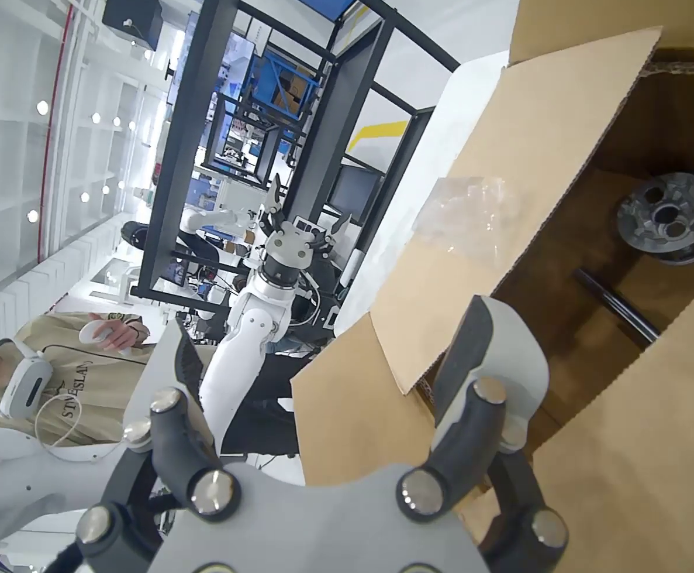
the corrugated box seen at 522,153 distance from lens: 17.1 centimeters.
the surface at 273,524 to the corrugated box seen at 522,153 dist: 21.3 centimeters.
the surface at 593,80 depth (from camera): 14.1 centimeters.
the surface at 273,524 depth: 5.0 centimeters.
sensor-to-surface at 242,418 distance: 80.7 centimeters.
